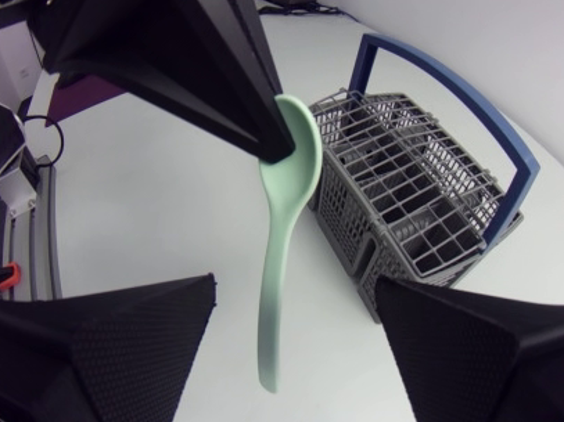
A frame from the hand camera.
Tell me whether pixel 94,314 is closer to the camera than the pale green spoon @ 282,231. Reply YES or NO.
YES
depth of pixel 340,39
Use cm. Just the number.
74
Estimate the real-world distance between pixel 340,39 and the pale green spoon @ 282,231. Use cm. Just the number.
81
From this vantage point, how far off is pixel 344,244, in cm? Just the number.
33
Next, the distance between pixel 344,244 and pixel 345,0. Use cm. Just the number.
92
